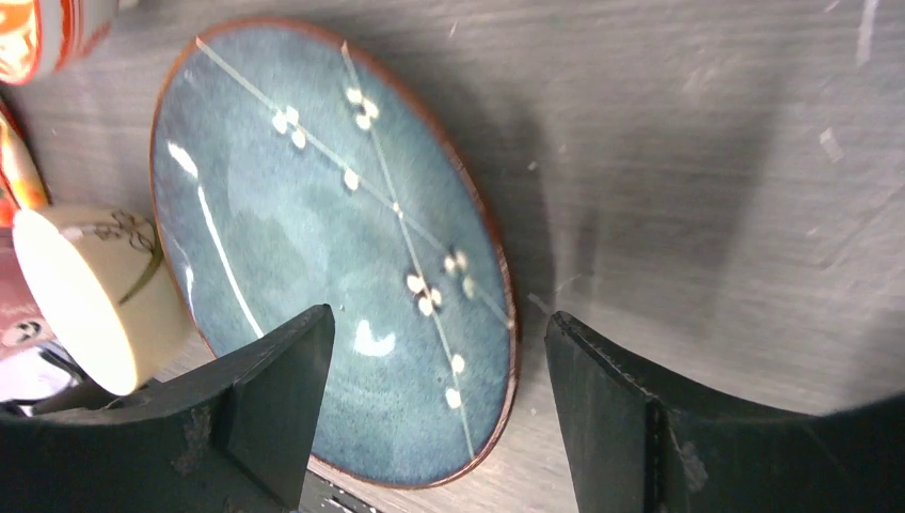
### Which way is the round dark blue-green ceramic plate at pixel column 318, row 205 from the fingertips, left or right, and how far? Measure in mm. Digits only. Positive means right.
-51

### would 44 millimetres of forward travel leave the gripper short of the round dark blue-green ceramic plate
Yes.

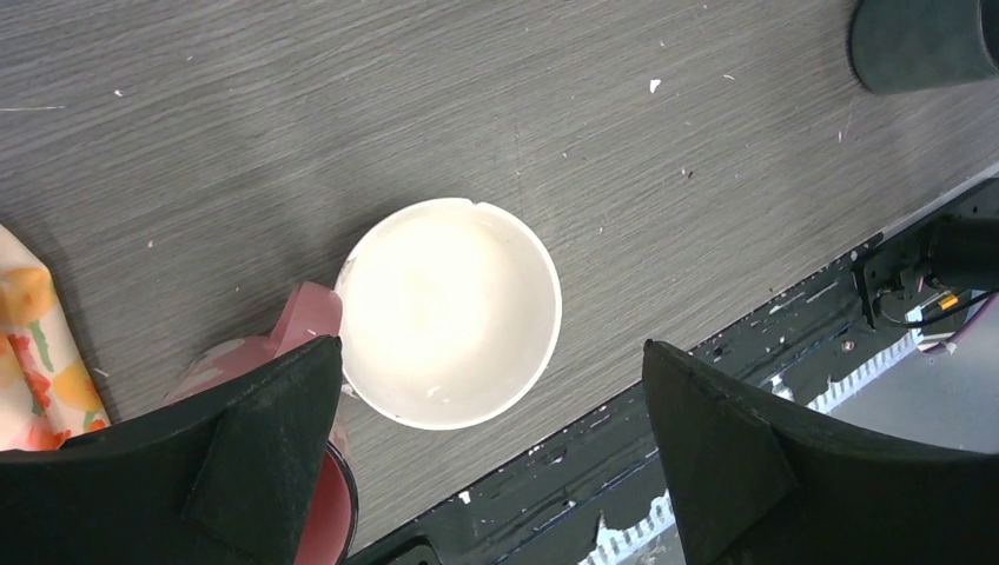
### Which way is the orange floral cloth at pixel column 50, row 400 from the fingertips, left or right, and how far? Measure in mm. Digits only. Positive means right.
-204

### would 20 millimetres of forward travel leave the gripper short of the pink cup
Yes.

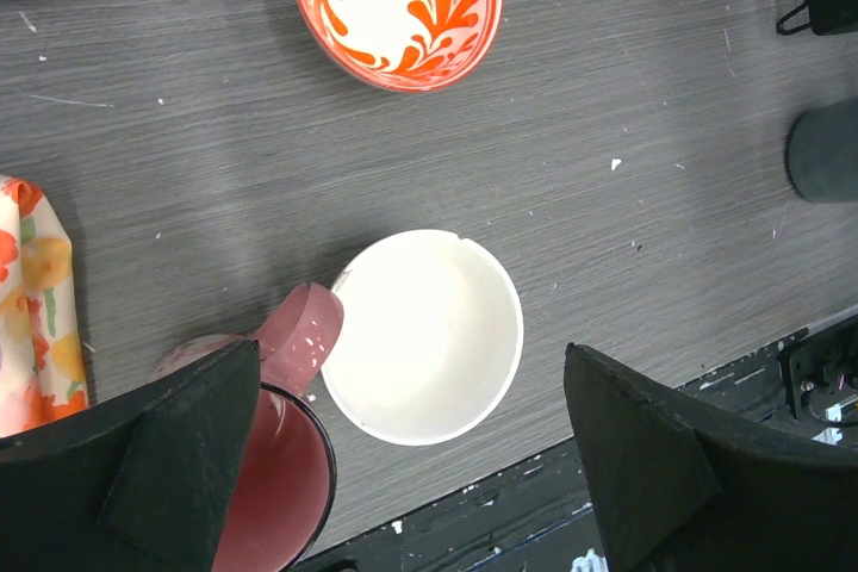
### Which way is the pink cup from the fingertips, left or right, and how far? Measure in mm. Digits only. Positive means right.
-58

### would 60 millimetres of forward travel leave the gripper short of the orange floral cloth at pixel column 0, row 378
No.

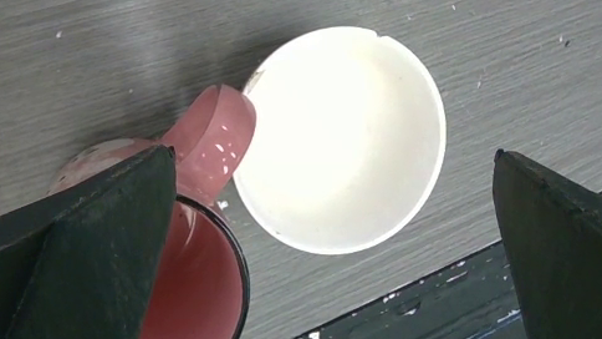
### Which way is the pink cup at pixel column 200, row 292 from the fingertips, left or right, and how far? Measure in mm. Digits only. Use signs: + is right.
-57

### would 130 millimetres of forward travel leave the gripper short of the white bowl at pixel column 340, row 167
No.

